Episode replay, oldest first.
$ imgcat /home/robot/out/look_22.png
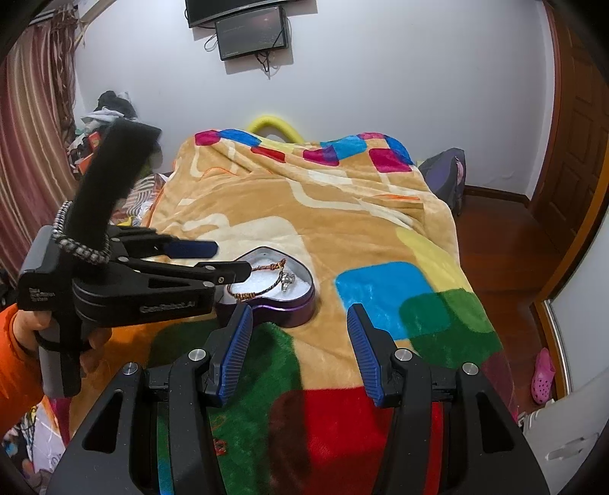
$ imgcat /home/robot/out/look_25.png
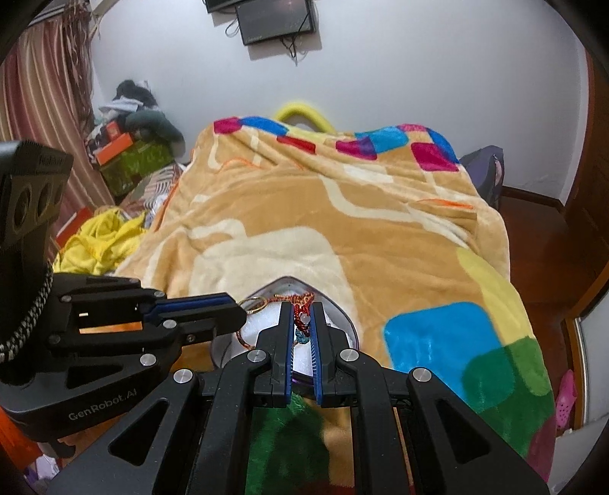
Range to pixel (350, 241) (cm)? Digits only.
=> 25.1
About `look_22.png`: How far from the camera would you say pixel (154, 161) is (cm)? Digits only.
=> 154.8
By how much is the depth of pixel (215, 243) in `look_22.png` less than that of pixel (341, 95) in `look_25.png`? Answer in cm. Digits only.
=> 83.5
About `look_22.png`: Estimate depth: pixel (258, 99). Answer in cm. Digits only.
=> 119.4
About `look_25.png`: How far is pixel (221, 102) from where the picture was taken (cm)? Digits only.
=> 122.5
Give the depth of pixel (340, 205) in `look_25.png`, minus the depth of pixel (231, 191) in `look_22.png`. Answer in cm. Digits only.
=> -11.4
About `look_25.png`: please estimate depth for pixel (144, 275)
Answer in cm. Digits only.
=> 25.3
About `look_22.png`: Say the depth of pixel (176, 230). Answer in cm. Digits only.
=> 35.3
